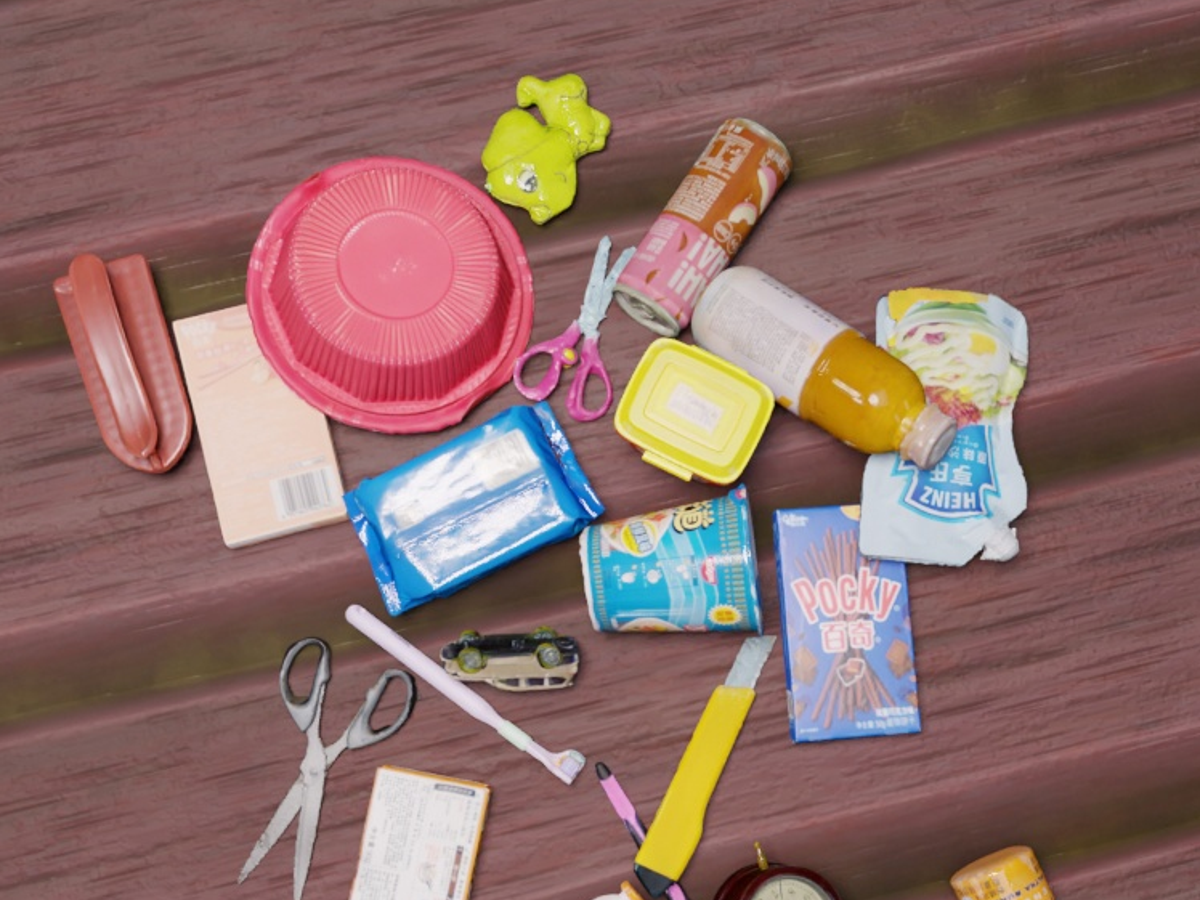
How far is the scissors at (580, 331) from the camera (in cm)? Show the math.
Edges: (635, 248), (529, 400)
Actual size parallel to the image plane ≈ 12.7 cm
Size in pixels = sqrt((635 - 529)^2 + (400 - 248)^2) = 185 px
Focal length ≈ 1470 px
Distance from the camera = focal length * actual size / size in pixels = 1470 * 12.7 / 185 = 100.9 cm
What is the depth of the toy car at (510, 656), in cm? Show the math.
Edges: (440, 662), (580, 655)
Actual size parallel to the image plane ≈ 9.3 cm
Size in pixels = sqrt((580 - 440)^2 + (662 - 655)^2) = 140 px
Distance from the camera = focal length * actual size / size in pixels = 1470 * 9.3 / 140 = 97.7 cm
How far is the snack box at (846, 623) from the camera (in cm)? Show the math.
Edges: (836, 506), (857, 737)
Actual size parallel to the image plane ≈ 15.6 cm
Size in pixels = sqrt((857 - 836)^2 + (737 - 506)^2) = 232 px
Distance from the camera = focal length * actual size / size in pixels = 1470 * 15.6 / 232 = 98.8 cm
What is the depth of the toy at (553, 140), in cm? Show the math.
Edges: (578, 75), (505, 205)
Actual size parallel to the image plane ≈ 10.3 cm
Size in pixels = sqrt((578 - 505)^2 + (205 - 75)^2) = 149 px
Distance from the camera = focal length * actual size / size in pixels = 1470 * 10.3 / 149 = 101.6 cm
